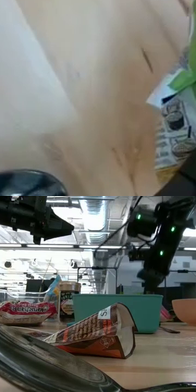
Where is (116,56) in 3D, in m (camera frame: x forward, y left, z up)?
(0.187, -0.010, 0.022)

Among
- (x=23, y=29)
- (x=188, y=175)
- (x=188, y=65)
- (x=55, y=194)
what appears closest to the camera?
(x=188, y=175)

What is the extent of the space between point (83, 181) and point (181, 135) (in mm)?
78

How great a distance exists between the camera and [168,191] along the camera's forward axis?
0.214 feet

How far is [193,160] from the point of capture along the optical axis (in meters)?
0.08

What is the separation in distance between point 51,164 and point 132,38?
7.4 centimetres

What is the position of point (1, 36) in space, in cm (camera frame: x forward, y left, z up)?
(17.7, 4.2, 2.8)

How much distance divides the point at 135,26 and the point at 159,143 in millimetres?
89

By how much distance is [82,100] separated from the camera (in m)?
0.18

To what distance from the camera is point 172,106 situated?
11.6 cm

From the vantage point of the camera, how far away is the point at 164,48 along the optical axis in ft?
0.63

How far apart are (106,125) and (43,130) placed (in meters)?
0.03

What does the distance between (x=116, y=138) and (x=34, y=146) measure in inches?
1.50

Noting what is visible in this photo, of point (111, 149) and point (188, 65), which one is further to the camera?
point (111, 149)

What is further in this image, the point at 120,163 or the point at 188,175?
the point at 120,163

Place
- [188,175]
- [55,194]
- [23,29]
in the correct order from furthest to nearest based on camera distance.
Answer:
[23,29] > [55,194] > [188,175]

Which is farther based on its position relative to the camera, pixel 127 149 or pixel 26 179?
pixel 127 149

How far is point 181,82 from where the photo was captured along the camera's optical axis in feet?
0.36

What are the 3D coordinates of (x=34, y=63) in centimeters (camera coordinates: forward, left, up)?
(17.9, 2.8, 1.6)

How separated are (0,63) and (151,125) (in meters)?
0.08

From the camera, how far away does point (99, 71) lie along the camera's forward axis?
0.605 feet

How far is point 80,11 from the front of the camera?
0.607 ft

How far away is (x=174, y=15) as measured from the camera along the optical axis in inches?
7.67
